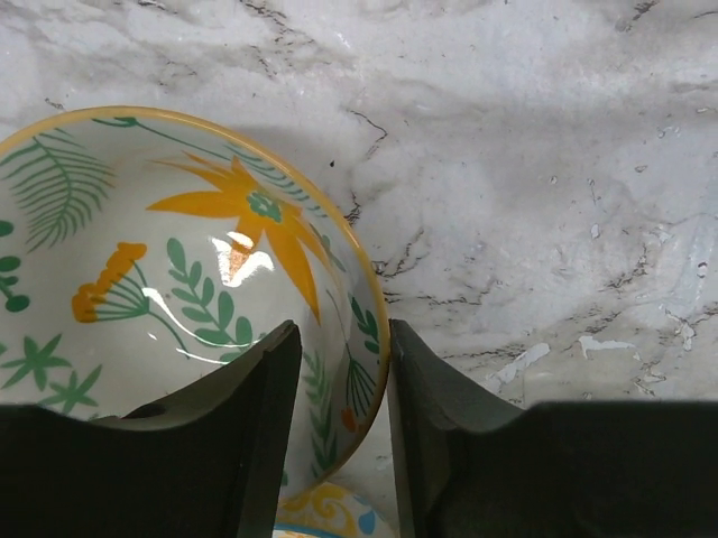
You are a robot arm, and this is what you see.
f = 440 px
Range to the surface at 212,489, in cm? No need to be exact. Approximately 7 cm.
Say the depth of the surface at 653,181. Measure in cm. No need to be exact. Approximately 14 cm.
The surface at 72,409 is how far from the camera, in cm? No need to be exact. Approximately 14 cm.
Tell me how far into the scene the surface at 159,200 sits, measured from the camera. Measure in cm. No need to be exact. Approximately 14 cm.
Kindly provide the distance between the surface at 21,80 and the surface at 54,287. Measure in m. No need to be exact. Approximately 0.07 m.
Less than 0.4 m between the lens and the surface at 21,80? Yes.
